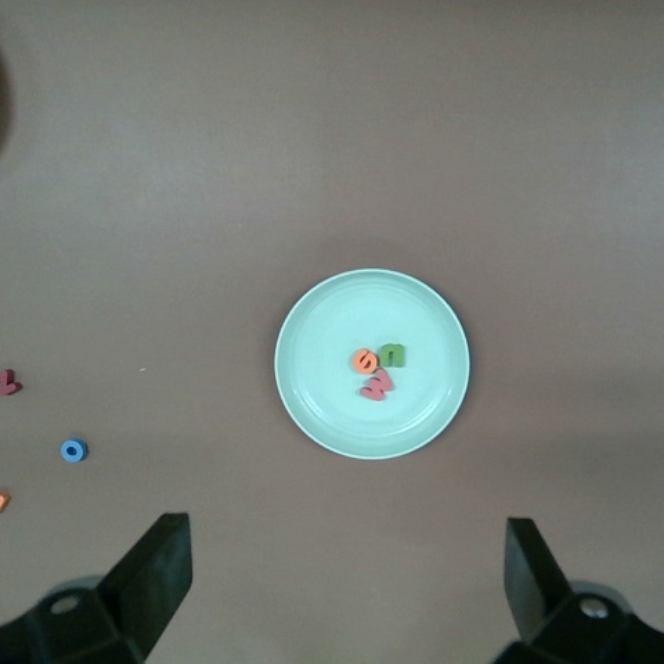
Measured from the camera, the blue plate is 56 cm away.
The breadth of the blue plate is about 20 cm.
